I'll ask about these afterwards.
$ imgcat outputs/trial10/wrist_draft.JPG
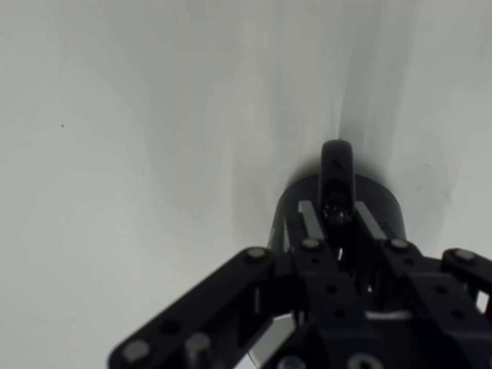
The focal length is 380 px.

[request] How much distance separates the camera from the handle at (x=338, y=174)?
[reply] About 16.4 centimetres.
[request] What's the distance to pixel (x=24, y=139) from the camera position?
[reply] 30.9 centimetres from the camera.
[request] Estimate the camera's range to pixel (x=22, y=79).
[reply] Close to 28.5 centimetres.
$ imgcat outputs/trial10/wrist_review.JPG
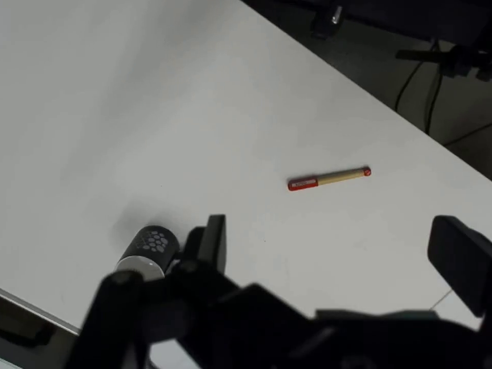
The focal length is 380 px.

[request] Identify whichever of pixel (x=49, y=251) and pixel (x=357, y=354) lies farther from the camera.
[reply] It's pixel (x=49, y=251).
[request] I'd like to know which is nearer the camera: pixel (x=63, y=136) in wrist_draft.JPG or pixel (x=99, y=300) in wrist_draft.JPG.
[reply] The closer one is pixel (x=63, y=136) in wrist_draft.JPG.
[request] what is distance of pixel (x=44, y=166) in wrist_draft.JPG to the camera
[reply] 31.6 centimetres.
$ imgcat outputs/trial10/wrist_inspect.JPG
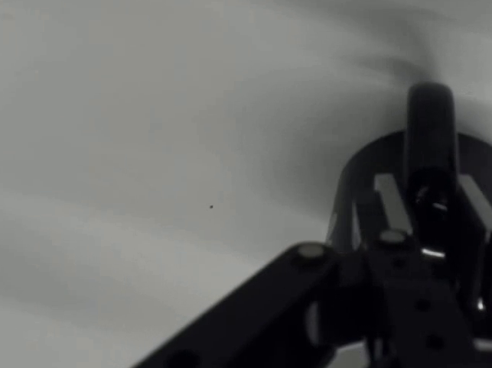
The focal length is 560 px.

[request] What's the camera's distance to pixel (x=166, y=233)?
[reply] Estimated at 31.6 centimetres.
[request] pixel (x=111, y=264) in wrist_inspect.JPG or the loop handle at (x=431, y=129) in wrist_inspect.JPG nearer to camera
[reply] That's the loop handle at (x=431, y=129) in wrist_inspect.JPG.
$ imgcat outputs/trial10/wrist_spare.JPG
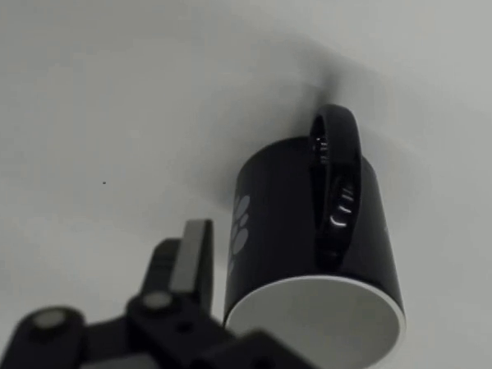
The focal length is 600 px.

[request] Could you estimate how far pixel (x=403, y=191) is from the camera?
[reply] Looks like 35.7 centimetres.
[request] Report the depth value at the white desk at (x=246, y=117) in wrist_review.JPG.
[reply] 59.0 centimetres from the camera.
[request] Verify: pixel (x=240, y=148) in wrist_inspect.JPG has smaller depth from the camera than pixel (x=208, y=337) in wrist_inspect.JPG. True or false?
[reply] false
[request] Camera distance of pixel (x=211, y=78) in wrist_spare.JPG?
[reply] That's 31.0 centimetres.
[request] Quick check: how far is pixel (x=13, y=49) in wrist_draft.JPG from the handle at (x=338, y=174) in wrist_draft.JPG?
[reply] I get 25.1 centimetres.
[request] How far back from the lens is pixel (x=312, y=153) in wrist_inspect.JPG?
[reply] Approximately 25.2 centimetres.
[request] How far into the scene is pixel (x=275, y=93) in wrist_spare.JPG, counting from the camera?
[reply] 31.5 centimetres, roughly.
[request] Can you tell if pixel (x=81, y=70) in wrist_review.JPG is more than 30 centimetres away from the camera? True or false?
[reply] true
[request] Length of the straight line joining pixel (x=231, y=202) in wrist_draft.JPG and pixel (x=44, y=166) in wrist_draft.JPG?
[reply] Roughly 16.0 centimetres.
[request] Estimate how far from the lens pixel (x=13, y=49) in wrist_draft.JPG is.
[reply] The depth is 27.5 centimetres.
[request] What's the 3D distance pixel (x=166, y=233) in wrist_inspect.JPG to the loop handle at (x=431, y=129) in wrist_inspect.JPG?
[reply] Looks like 18.1 centimetres.
